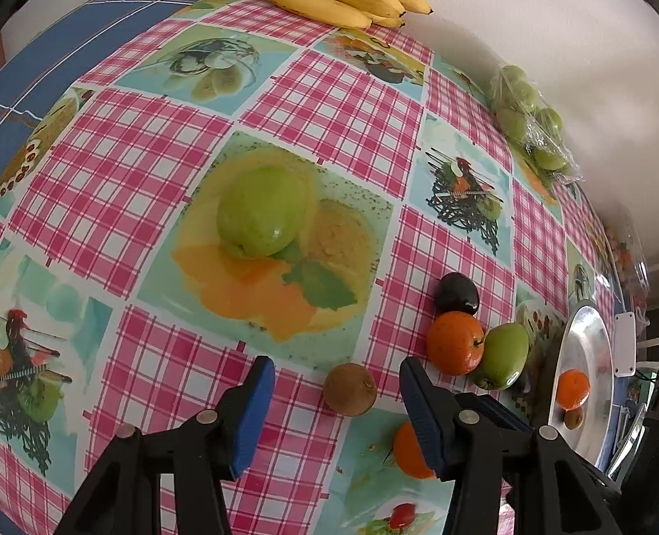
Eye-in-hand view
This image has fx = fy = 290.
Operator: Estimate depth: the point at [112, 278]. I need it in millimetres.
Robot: approx. 110 millimetres
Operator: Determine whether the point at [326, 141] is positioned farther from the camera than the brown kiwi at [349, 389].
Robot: yes
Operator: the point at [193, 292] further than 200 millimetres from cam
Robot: no
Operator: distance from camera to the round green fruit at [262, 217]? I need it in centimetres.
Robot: approx. 11.3 centimetres
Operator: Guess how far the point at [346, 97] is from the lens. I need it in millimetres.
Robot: approx. 197 millimetres
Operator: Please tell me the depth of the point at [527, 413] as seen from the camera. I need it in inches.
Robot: approx. 6.9 inches
